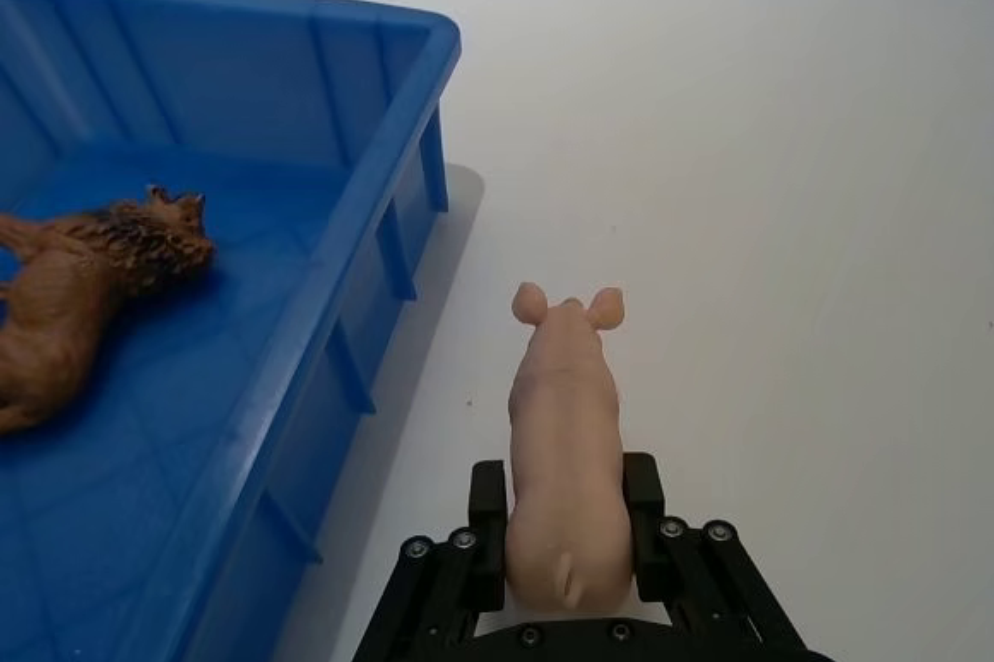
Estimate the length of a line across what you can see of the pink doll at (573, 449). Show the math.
Actual span ≈ 2.7 cm
Edge pixels: (510, 449), (621, 449)
Span in the image = 621 - 510 = 111 px
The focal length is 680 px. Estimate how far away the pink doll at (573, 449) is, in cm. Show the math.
Depth = focal length × actual span / span in the image = 680 × 2.7 / 111 = 16.5 cm
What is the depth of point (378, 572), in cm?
18.5
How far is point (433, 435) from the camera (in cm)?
21.3
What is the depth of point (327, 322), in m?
0.158
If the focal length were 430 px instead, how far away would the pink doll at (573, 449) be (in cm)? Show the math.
Depth = focal length × actual span / span in the image = 430 × 2.7 / 111 = 10.5 cm
